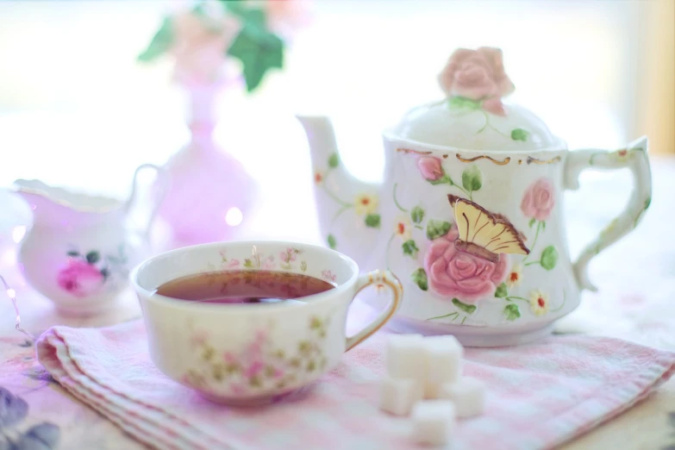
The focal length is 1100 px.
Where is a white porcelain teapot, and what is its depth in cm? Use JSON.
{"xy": [470, 210], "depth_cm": 59.5}
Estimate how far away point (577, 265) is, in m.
0.640
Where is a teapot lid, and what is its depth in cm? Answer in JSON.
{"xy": [475, 109], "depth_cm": 62.6}
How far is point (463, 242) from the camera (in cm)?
60.5
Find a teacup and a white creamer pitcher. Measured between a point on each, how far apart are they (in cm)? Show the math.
Teacup: pixel (253, 329), depth ≈ 51.4 cm
White creamer pitcher: pixel (81, 245), depth ≈ 65.7 cm
Gap in the image plane ≈ 11.9 cm
Depth gap = 65.7 - 51.4 = 14.3 cm
Total distance = sqrt(gap in the image plane^2 + depth gap^2) = sqrt(11.9^2 + 14.3^2) = 18.6 cm
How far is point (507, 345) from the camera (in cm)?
62.5
